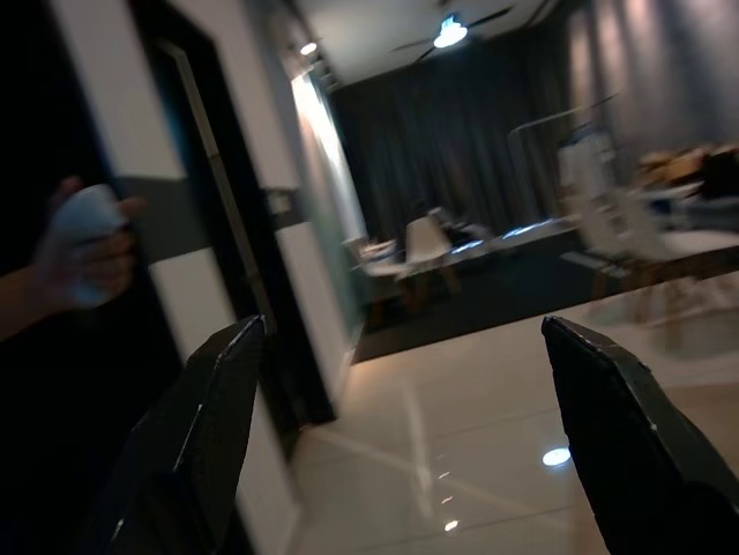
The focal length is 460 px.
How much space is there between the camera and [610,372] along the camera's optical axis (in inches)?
3.18

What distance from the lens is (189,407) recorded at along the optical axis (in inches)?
2.84

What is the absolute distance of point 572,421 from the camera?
92mm

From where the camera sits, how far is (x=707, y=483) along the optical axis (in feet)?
0.206

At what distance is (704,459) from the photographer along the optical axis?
0.067 metres

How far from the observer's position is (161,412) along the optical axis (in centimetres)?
7.0

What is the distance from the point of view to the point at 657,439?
6.9 centimetres

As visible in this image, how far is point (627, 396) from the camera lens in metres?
0.076

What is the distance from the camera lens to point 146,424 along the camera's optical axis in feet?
0.222

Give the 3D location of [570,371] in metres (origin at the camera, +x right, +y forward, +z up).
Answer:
(0.040, 0.094, -0.018)
